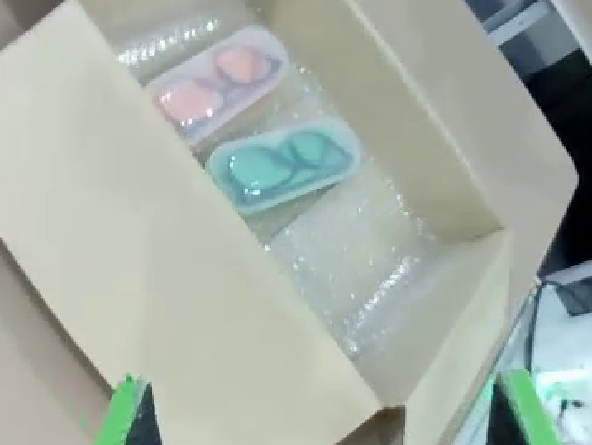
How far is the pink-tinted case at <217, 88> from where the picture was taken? about 495 millimetres
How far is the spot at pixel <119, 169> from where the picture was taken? about 364 millimetres
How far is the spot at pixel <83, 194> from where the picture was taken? about 360 millimetres
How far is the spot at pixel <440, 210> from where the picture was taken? about 598 millimetres
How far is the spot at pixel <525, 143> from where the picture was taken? about 847 millimetres
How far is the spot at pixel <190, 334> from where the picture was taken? about 369 millimetres
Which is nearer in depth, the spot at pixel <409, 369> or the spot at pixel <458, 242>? the spot at pixel <409, 369>
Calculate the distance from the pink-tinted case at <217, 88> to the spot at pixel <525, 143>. about 539 millimetres
